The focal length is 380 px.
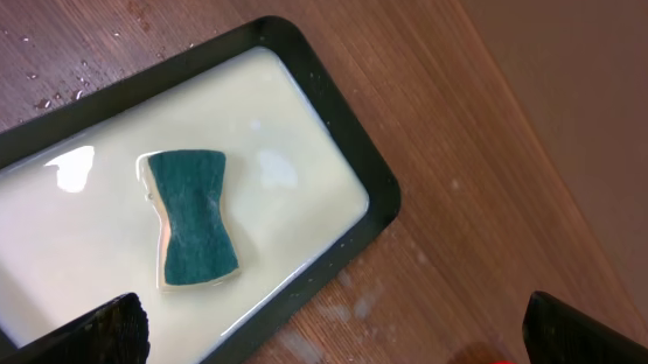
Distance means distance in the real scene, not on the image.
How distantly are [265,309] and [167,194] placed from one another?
111 millimetres

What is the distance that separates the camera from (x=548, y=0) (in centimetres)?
37.6

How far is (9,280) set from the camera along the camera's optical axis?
0.746 feet

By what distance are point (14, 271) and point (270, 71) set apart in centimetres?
22.1

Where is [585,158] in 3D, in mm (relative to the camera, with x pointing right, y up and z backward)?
(313, 29, -439)

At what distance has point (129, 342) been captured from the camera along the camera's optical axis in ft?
0.295

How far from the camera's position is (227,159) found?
29.4cm

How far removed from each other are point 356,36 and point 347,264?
8.66 inches

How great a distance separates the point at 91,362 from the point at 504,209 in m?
0.428

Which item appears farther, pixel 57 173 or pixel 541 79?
pixel 541 79

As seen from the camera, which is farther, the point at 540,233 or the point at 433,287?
the point at 540,233

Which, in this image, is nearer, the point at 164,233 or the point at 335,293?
the point at 164,233

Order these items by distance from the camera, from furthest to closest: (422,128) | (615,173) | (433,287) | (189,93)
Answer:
(615,173)
(422,128)
(433,287)
(189,93)

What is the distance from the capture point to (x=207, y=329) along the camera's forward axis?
0.268 metres

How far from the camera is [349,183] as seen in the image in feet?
1.097

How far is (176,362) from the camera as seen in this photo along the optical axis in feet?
0.841

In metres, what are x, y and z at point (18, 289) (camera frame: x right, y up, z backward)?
(-0.181, -0.064, -0.228)

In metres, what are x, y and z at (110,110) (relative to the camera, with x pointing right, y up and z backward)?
(-0.141, 0.048, -0.254)

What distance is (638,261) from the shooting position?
1.520ft

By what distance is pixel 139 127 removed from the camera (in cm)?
27.0

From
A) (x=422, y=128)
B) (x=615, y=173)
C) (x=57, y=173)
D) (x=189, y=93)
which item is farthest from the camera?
(x=615, y=173)

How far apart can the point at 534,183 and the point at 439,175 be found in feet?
0.493

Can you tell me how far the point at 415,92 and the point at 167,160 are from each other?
0.844 ft
